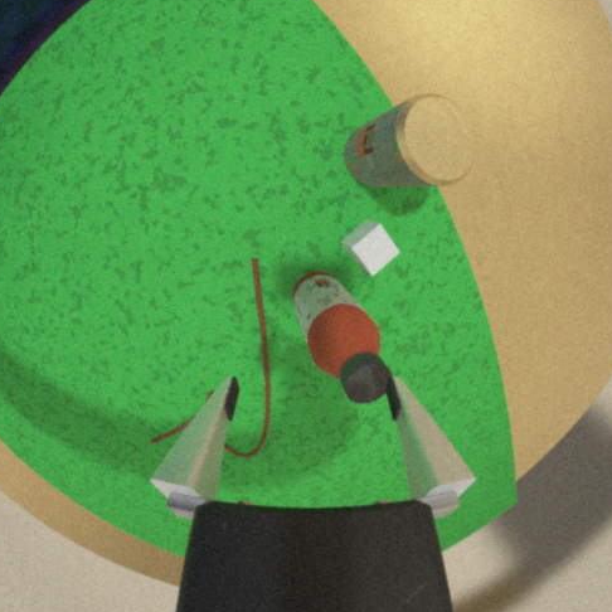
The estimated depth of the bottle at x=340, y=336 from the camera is 0.183 m.
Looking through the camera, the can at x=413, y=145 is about 0.147 m away.
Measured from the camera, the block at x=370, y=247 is 0.257 m away.
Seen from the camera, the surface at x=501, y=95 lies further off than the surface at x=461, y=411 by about 0.505 m.
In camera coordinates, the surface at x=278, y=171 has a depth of 0.252 m.
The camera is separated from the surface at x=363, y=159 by 0.210 m.
